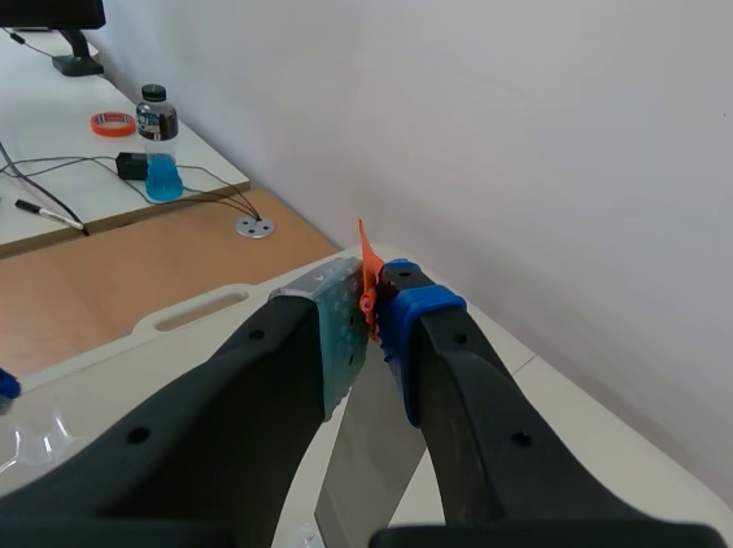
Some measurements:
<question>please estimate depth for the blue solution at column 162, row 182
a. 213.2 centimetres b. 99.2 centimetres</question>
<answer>b</answer>
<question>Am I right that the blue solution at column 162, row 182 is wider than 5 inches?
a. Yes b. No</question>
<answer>b</answer>
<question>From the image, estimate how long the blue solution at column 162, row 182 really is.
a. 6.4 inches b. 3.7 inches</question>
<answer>b</answer>
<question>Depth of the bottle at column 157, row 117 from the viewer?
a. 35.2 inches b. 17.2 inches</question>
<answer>a</answer>
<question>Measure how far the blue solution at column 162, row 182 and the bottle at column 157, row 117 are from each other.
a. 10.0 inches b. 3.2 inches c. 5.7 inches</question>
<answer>c</answer>
